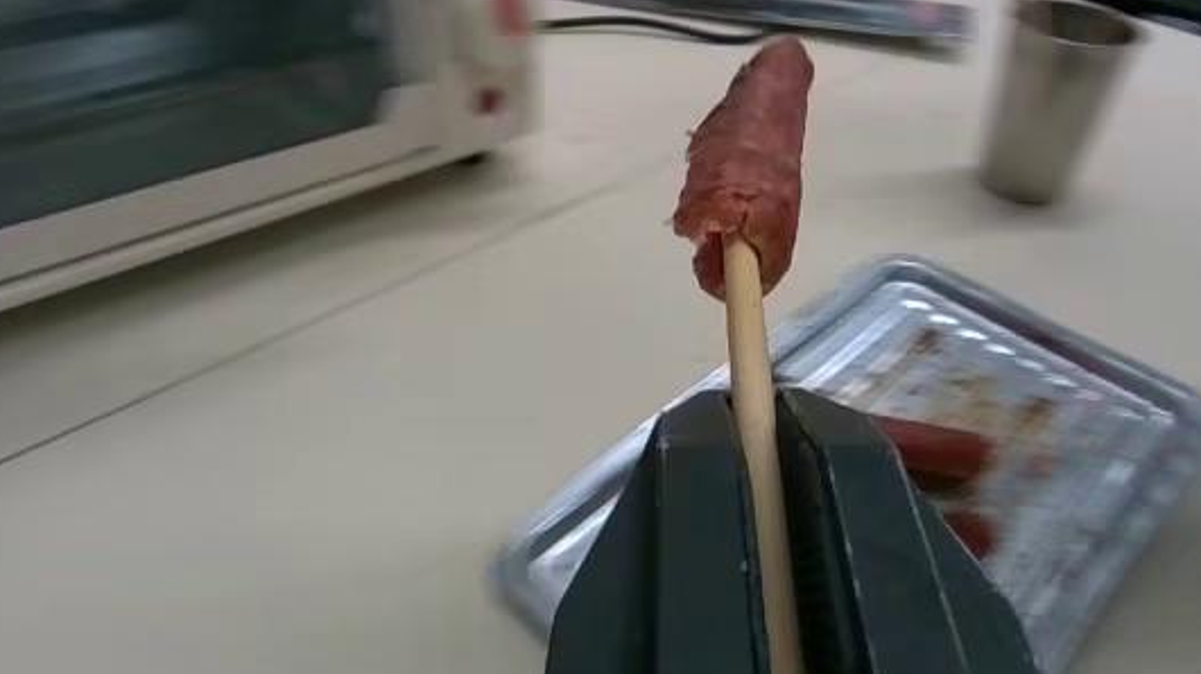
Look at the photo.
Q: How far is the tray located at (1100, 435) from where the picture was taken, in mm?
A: 319
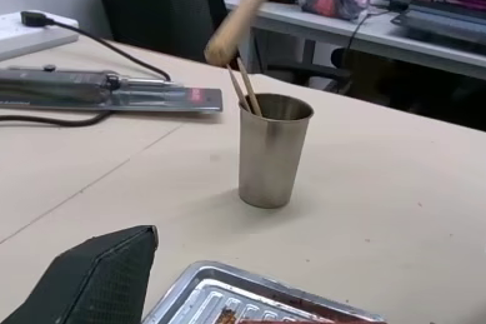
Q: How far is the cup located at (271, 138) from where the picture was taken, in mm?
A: 398
